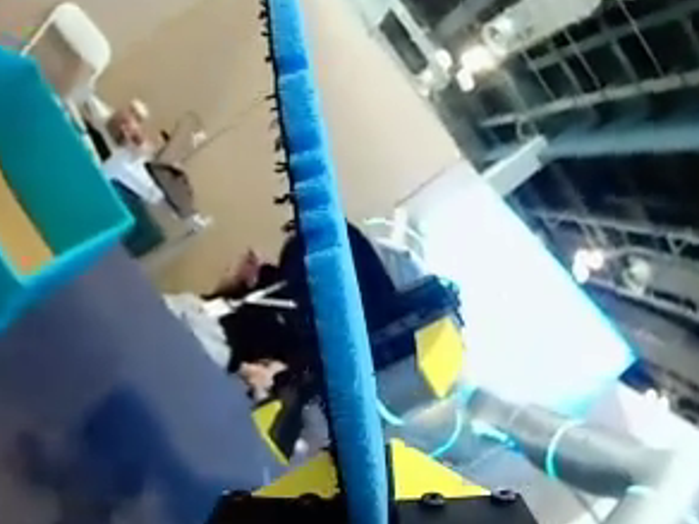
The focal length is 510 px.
The camera's distance to the spot at pixel x=3, y=489 comes out to 0.32 m.
Measured from the camera, the closer of the spot at pixel x=556, y=163 and the spot at pixel x=259, y=94 is the spot at pixel x=259, y=94.
The depth of the spot at pixel x=611, y=41 is 4.63 m.
The depth of the spot at pixel x=654, y=276 is 5.71 m.
